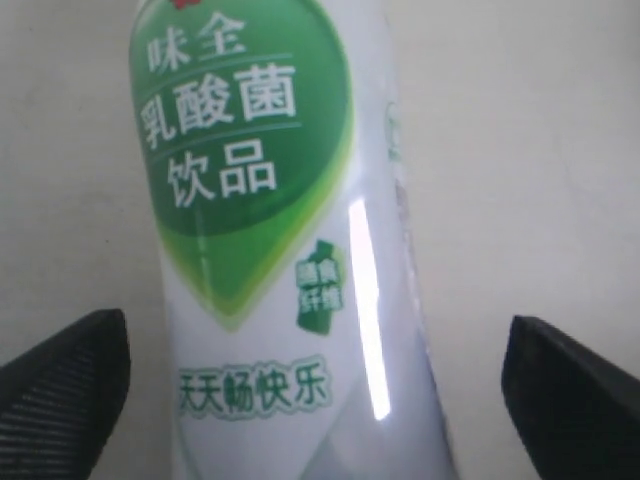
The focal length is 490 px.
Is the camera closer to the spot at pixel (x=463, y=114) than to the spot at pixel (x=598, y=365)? no
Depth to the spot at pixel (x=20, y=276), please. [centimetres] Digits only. 13.5
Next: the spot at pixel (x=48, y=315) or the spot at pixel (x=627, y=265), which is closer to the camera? spot at pixel (x=48, y=315)
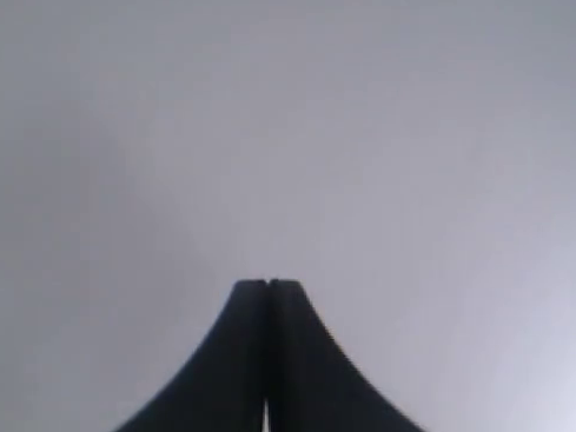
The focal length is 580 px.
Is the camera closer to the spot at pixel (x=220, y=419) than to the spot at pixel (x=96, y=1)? yes
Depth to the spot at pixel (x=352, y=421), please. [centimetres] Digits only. 7.2
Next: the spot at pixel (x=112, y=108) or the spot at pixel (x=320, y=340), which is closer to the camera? spot at pixel (x=320, y=340)
